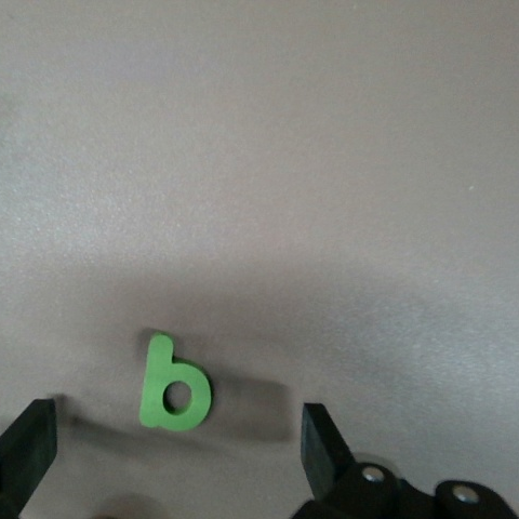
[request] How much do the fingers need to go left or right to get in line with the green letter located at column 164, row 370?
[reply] 0.4 centimeters to the left
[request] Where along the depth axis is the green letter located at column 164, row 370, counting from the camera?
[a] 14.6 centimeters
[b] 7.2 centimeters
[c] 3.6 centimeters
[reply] a
